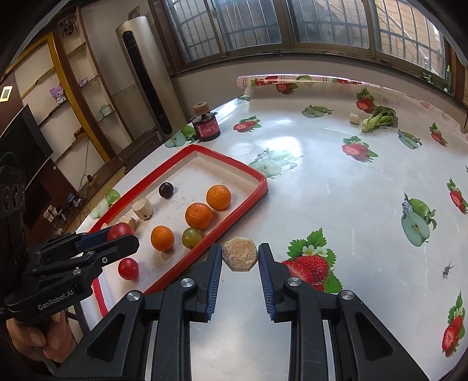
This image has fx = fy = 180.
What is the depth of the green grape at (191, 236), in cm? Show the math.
Physical size ≈ 2.7 cm
Endpoints: (183, 245), (198, 230)
Apparent size = √((198 - 183)² + (245 - 230)²) = 21 px
Distance = focal length × physical size / apparent size = 180 × 2.7 / 21 = 23.1 cm
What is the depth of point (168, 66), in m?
1.495
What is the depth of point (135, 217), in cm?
29.2
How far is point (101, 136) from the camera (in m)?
1.433
